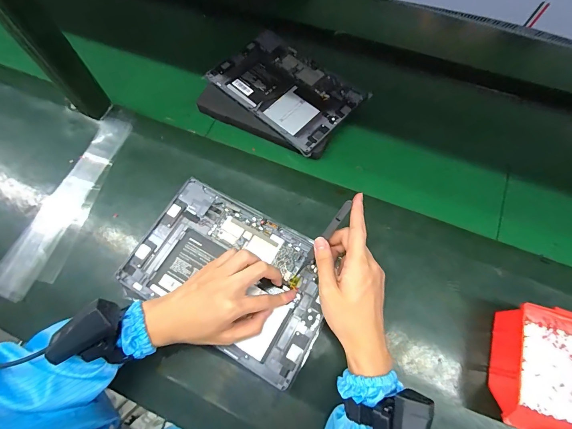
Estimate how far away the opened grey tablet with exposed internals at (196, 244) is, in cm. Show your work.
Endpoints: (150, 227), (318, 334)
Physical span ≈ 25.8 cm
Apparent span = √((318 - 150)² + (334 - 227)²) = 199 px
Focal length ≈ 310 px
Depth = focal length · physical span / apparent span = 310 · 25.8 / 199 = 40.2 cm
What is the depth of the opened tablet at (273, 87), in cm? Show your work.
Endpoints: (207, 72), (326, 146)
Physical span ≈ 25.3 cm
Apparent span = √((326 - 207)² + (146 - 72)²) = 140 px
Depth = focal length · physical span / apparent span = 310 · 25.3 / 140 = 56.0 cm
